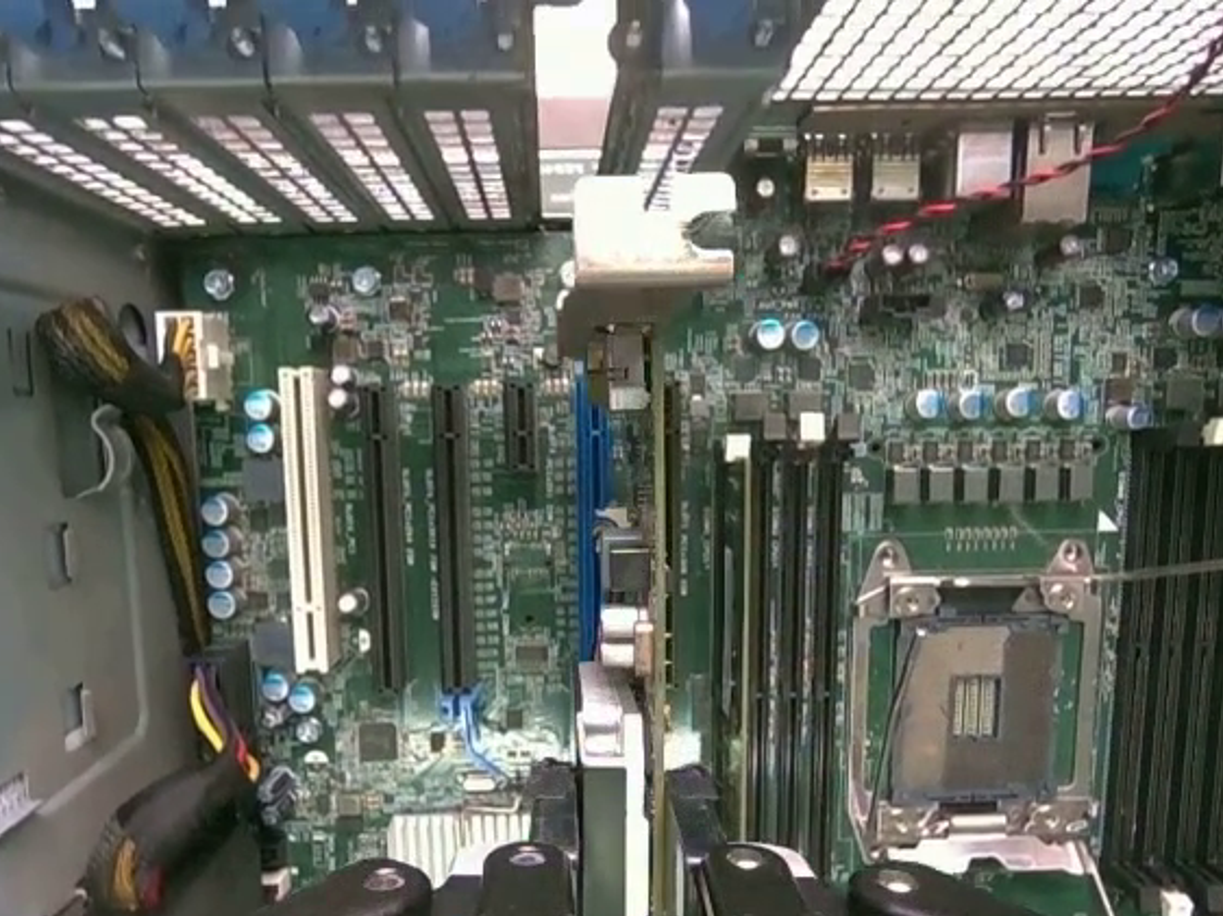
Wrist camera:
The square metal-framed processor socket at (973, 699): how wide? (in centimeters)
approximately 7.7 cm

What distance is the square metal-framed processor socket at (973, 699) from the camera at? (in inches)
approximately 10.3 in

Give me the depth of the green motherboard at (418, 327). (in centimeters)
approximately 24.6 cm

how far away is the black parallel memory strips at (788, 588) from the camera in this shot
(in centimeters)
approximately 25.4 cm

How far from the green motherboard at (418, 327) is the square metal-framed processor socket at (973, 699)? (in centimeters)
approximately 20.1 cm

